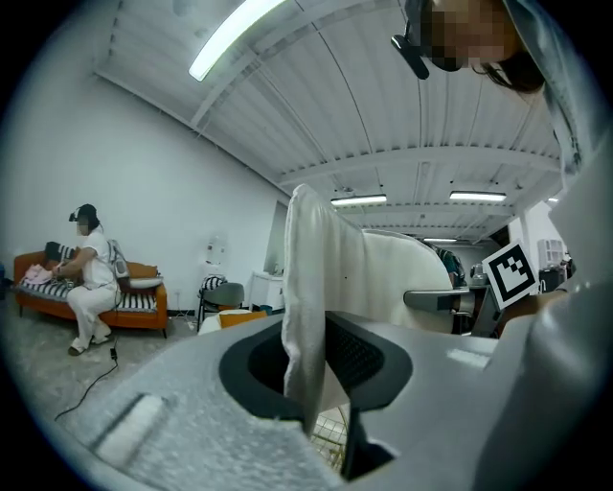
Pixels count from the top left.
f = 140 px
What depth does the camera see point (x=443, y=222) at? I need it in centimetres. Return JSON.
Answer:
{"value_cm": 343.2}
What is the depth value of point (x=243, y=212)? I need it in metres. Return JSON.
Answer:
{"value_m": 2.539}
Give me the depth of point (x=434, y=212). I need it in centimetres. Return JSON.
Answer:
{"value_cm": 284.7}
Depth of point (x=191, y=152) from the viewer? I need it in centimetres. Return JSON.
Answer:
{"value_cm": 162.8}
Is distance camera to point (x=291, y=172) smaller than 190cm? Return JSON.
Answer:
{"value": false}
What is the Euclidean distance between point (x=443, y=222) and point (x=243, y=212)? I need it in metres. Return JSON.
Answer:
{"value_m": 5.357}
